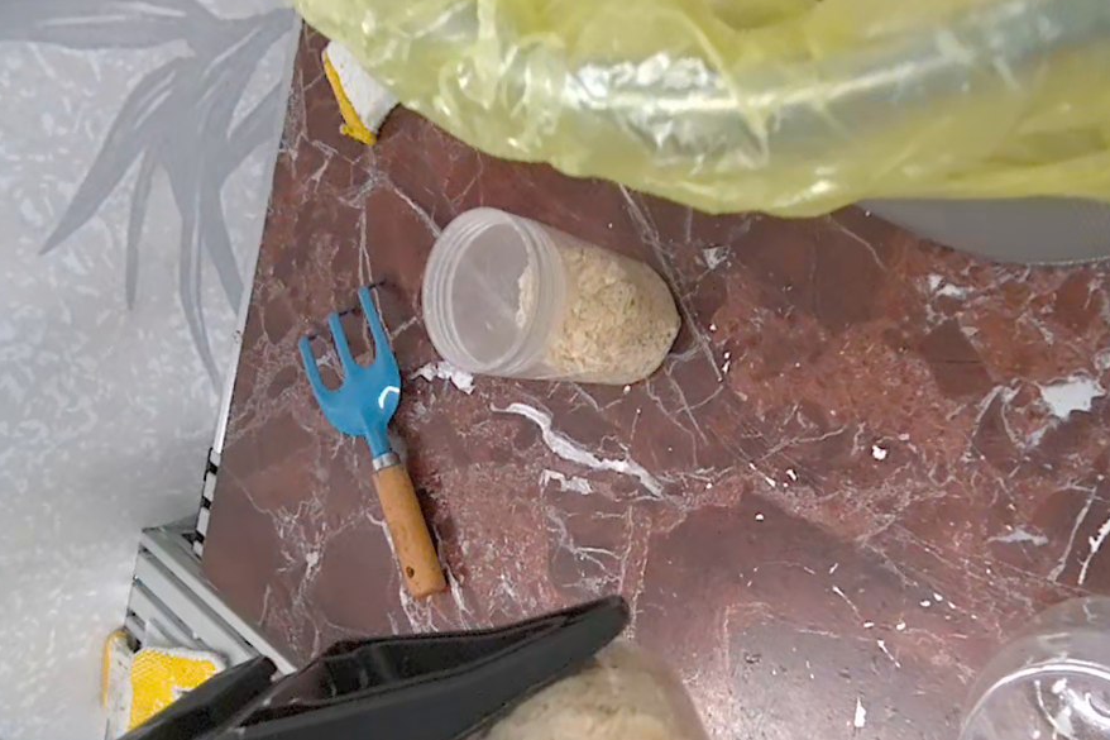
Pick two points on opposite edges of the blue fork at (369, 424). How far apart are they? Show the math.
True size ≈ 18.4 cm
Edges: (333, 314), (427, 596)
Size in pixels = √((427 − 333)² + (596 − 314)²) = 297 px
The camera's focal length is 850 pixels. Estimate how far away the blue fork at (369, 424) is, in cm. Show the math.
Depth = focal length × true size ÷ size in pixels = 850 × 18.4 ÷ 297 = 52.7 cm
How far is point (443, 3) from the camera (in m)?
0.14
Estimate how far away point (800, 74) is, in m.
0.11
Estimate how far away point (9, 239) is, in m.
0.59
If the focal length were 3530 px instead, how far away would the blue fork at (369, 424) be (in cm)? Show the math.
Depth = focal length × true size ÷ size in pixels = 3530 × 18.4 ÷ 297 = 218.7 cm
